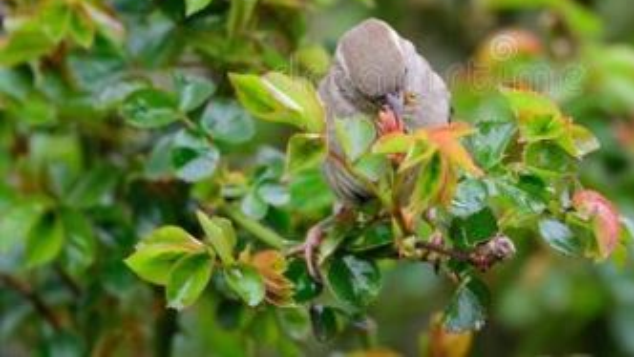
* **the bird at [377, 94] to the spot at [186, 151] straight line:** 0.095 m
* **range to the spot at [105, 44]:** 1.033 m
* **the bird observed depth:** 0.925 m
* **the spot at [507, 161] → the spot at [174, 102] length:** 0.162 m
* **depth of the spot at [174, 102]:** 0.983 m
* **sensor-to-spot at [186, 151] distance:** 0.967 m
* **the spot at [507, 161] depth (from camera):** 0.903 m
